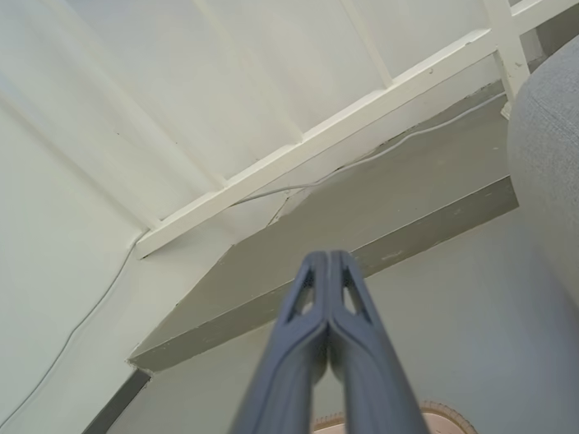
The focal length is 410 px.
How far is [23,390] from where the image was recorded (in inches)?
32.21

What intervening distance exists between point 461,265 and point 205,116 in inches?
26.35

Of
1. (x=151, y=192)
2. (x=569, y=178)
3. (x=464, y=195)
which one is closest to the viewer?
(x=569, y=178)

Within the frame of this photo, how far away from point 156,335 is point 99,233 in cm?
26.6

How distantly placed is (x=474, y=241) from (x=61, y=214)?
2.599 feet

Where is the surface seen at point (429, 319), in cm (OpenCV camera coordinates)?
(21.9, 16.1, 61.3)

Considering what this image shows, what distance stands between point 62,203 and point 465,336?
2.572 feet

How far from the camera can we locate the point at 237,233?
104.5 cm

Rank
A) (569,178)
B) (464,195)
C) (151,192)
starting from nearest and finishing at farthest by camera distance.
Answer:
(569,178)
(464,195)
(151,192)

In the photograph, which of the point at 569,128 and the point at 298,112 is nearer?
the point at 569,128

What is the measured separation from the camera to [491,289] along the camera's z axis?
0.58 meters

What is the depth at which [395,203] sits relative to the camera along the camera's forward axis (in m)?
0.76

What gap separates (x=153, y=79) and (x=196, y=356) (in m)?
0.63

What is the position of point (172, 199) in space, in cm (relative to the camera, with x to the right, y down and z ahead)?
(-26.8, -3.9, 94.1)

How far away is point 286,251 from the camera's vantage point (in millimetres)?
866

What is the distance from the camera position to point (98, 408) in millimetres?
907

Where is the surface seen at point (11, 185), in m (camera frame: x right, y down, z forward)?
(-0.525, -0.059, 0.781)

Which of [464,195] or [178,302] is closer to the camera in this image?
[464,195]

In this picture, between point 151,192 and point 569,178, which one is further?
point 151,192

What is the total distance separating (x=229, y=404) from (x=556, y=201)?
0.65 m

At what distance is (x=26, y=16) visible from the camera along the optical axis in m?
0.77

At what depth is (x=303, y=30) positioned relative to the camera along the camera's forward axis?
0.88 m

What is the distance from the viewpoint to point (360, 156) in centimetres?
96.8
